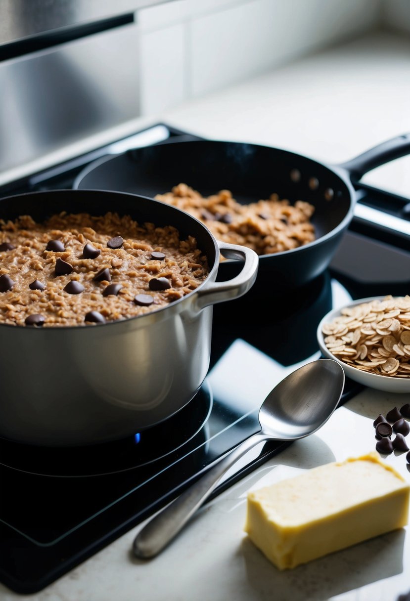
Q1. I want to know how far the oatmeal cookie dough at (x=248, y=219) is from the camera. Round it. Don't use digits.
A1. One hundred two centimetres

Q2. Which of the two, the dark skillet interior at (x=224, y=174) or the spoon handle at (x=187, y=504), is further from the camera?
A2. The dark skillet interior

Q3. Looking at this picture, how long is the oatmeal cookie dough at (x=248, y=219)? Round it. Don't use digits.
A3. Fifteen centimetres

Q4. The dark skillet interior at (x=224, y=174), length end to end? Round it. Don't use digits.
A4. Twenty-six centimetres

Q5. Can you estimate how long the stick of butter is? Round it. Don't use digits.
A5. Eleven centimetres

